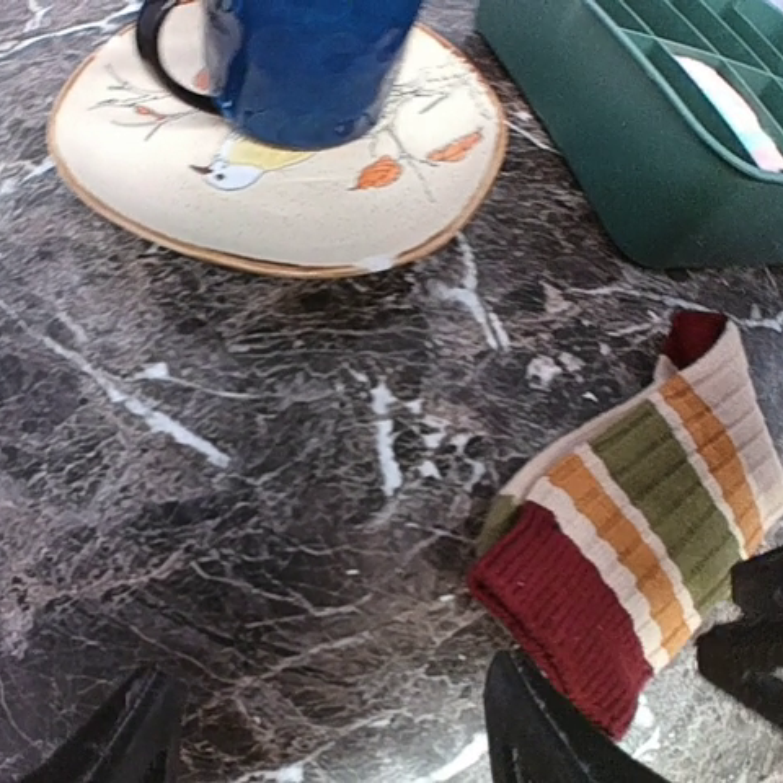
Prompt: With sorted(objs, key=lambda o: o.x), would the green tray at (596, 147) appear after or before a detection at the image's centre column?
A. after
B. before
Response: A.

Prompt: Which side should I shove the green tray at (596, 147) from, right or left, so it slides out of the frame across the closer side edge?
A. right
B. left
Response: B.

